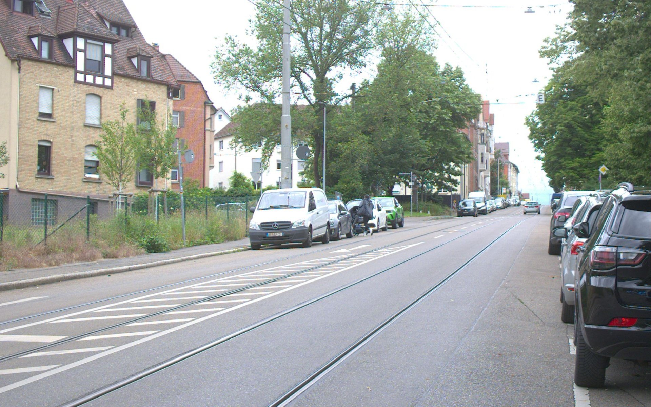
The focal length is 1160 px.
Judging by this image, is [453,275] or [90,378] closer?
[90,378]

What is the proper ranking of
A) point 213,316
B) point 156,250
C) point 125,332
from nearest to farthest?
point 125,332, point 213,316, point 156,250

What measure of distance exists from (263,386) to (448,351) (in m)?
2.53

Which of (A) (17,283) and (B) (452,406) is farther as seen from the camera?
(A) (17,283)

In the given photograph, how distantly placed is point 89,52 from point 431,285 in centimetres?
4995

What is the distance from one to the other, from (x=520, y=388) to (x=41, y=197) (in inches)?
2217

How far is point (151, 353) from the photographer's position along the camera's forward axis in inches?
439

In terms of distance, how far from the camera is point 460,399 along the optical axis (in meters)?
8.66

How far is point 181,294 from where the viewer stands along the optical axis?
17857 millimetres

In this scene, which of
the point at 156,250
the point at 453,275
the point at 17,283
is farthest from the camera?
the point at 156,250

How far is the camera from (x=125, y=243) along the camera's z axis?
98.6ft

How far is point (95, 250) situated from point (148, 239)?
14.7 ft

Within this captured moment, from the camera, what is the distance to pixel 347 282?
20071 mm

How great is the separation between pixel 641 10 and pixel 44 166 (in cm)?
4466

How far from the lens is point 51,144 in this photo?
209 ft

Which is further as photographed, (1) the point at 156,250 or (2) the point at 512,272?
(1) the point at 156,250

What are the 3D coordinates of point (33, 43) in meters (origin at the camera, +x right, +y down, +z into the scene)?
(-15.86, -8.47, 63.54)

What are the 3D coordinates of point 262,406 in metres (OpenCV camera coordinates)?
(-0.43, 1.46, 8.27)

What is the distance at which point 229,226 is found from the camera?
3911 centimetres

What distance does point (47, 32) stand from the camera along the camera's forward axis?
211 ft

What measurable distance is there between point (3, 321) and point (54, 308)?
1702mm

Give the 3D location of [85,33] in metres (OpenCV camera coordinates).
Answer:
(-13.53, -9.40, 66.26)

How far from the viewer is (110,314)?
14920 mm
